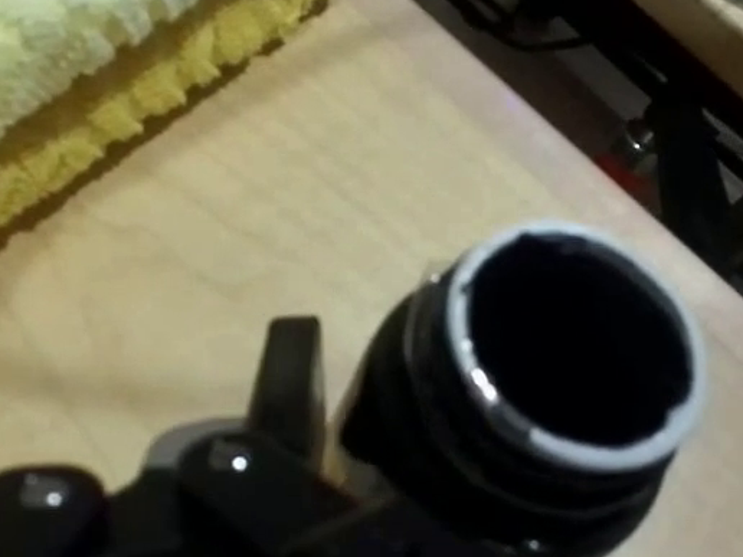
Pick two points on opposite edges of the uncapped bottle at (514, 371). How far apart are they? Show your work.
True size ≈ 4.1 cm
Opposite edges: (409, 296), (662, 479)
Size in pixels = sqrt((662 - 409)^2 + (479 - 296)^2) = 312 px
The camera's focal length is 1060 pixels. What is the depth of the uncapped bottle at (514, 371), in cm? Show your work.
Distance from the camera = focal length * true size / size in pixels = 1060 * 4.1 / 312 = 13.9 cm
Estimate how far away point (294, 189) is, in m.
0.242
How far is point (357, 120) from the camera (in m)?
0.259
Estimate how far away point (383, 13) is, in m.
0.281
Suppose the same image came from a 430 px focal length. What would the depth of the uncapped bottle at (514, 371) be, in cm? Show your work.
Distance from the camera = focal length * true size / size in pixels = 430 * 4.1 / 312 = 5.7 cm
